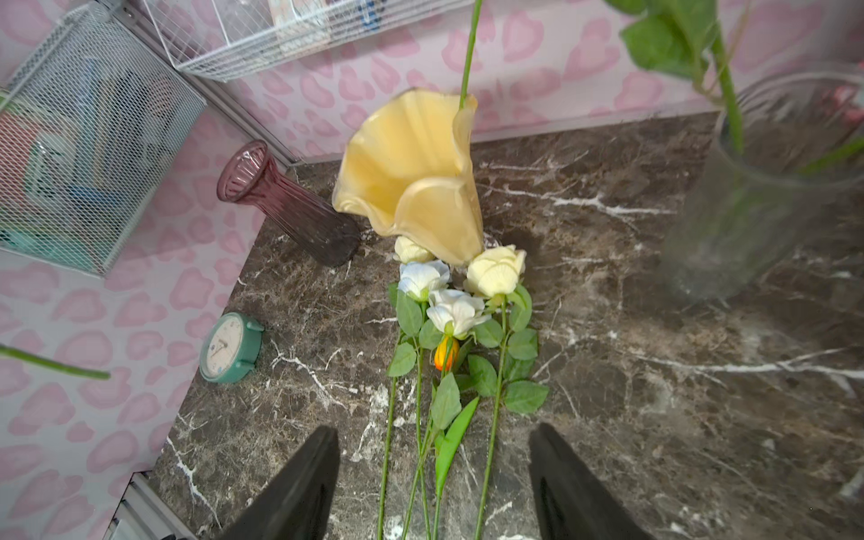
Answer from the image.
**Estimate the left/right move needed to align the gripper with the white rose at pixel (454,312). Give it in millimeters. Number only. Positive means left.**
-29

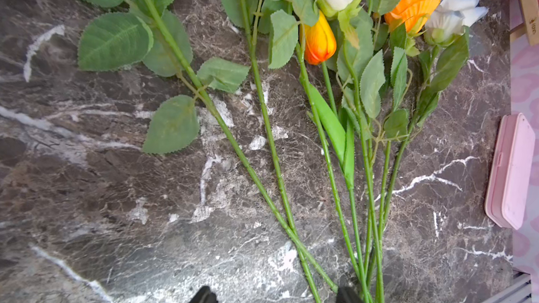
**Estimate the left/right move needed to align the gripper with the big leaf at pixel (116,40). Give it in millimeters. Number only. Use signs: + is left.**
+114

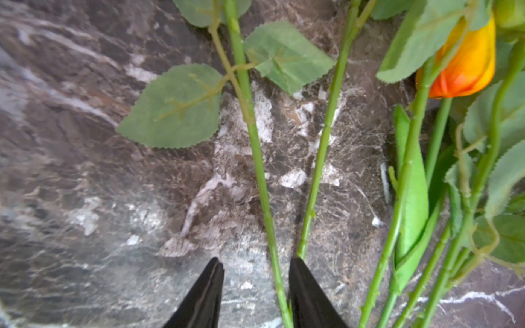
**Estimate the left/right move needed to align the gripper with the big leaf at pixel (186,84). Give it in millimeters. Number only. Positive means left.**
+32

